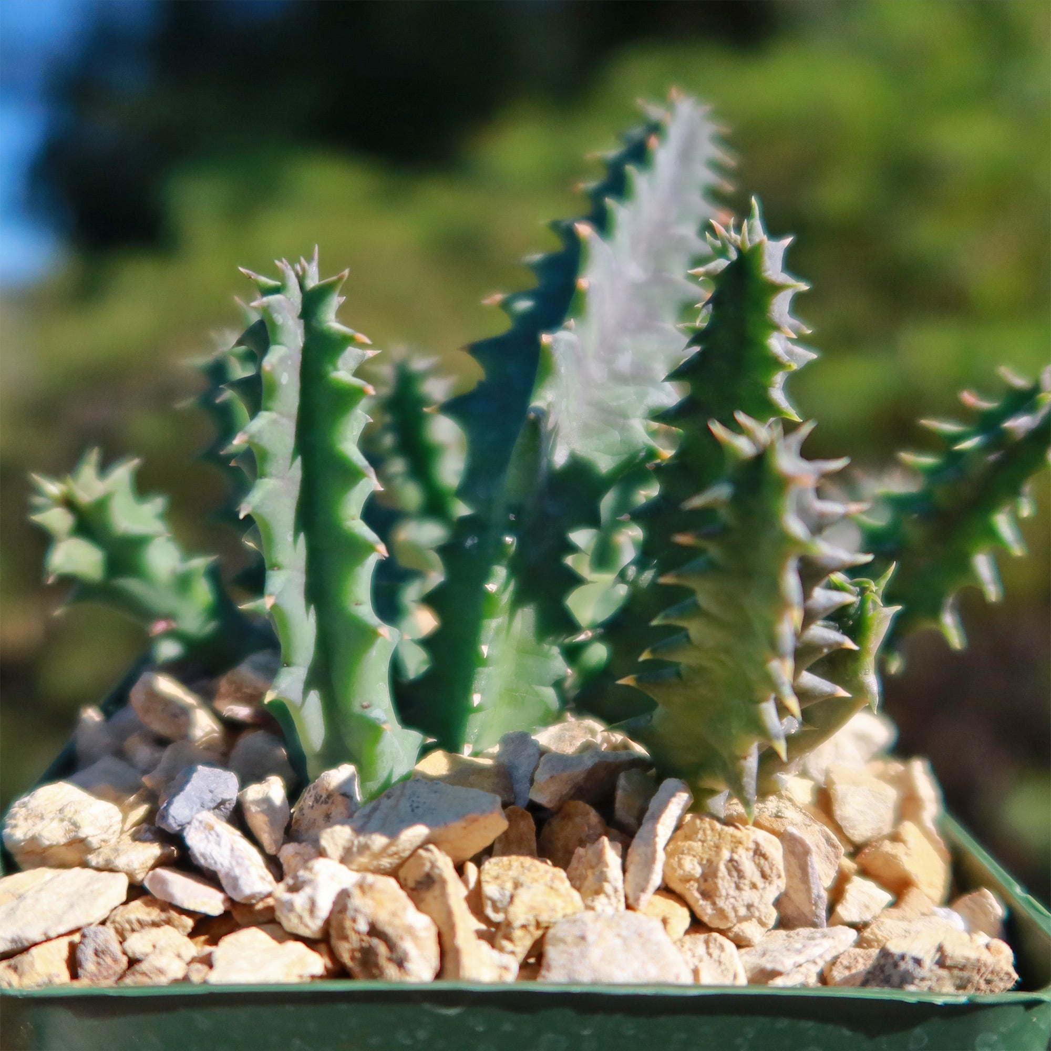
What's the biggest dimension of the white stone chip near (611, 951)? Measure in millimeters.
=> 12 millimetres
